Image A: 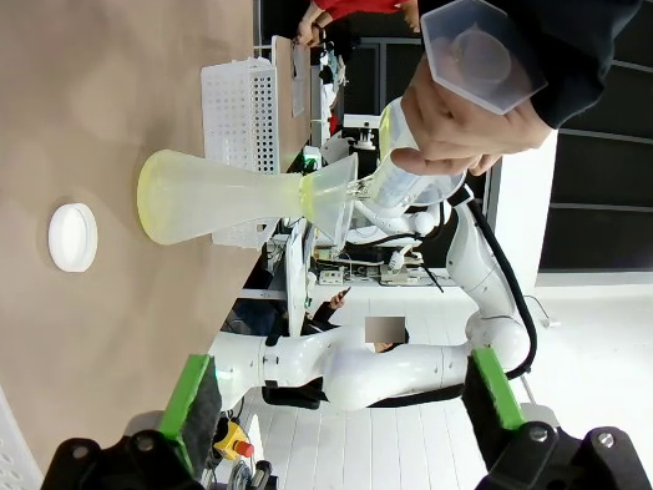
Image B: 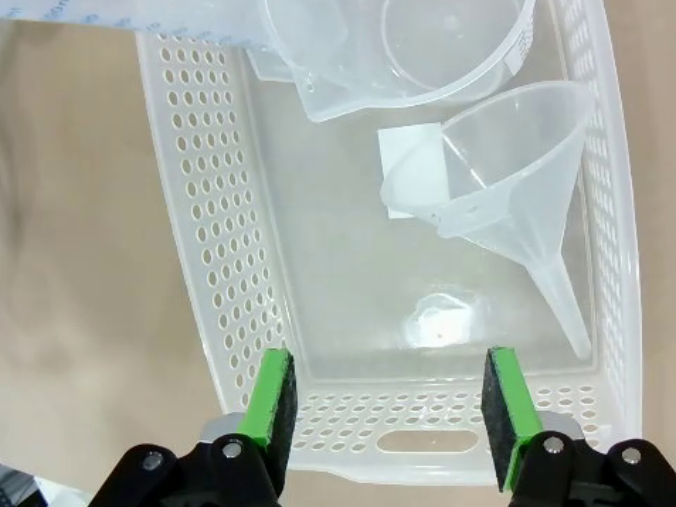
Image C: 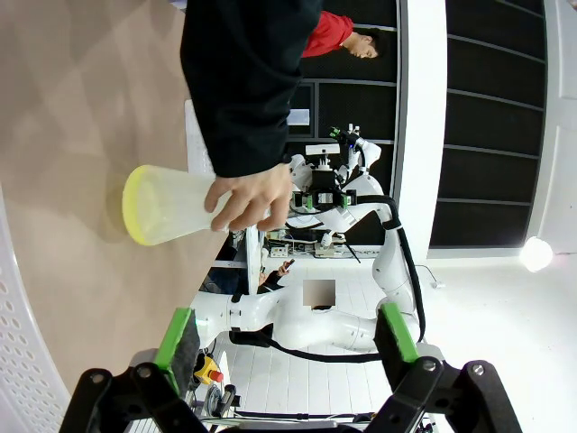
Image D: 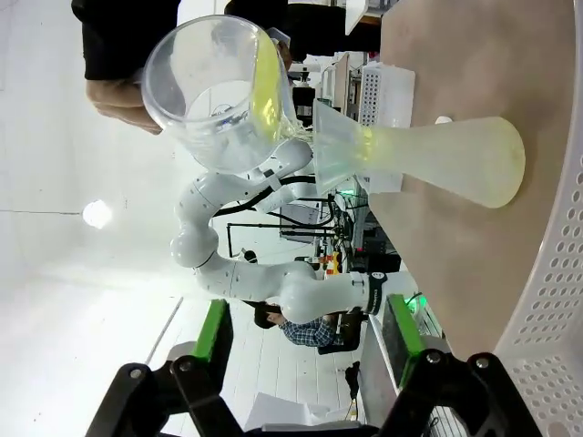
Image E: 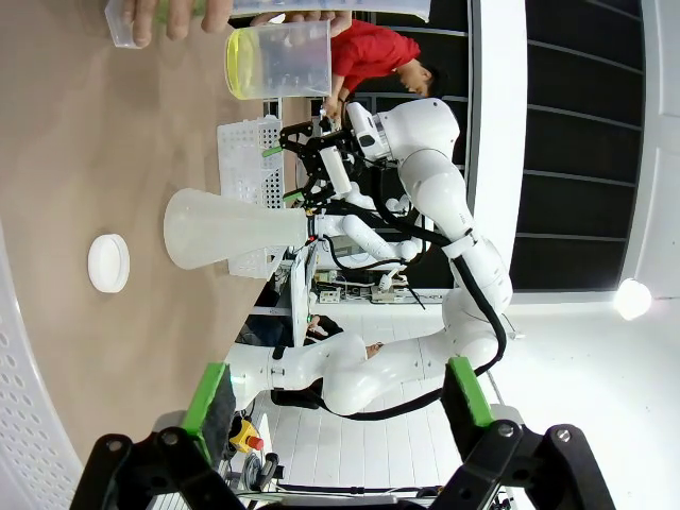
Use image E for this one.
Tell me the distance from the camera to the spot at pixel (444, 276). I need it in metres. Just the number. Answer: 5.099
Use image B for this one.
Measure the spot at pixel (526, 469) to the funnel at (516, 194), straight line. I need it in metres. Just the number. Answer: 0.198
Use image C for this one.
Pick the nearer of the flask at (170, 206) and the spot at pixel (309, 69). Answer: flask at (170, 206)
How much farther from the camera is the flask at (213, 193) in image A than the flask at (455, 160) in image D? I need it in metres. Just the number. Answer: 0.136
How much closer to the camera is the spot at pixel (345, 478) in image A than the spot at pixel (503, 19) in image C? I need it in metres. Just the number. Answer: 0.600
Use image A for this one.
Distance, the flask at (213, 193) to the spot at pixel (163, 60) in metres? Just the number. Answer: 0.185
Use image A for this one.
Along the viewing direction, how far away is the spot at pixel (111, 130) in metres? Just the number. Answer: 0.373
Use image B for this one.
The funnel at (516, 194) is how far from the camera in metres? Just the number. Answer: 0.265
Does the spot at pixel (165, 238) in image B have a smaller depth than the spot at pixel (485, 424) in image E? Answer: no
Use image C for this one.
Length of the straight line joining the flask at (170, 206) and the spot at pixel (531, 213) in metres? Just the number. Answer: 6.121
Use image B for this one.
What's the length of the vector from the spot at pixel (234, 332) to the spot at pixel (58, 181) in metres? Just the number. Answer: 0.234
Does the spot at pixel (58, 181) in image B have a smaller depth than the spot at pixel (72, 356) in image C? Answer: no
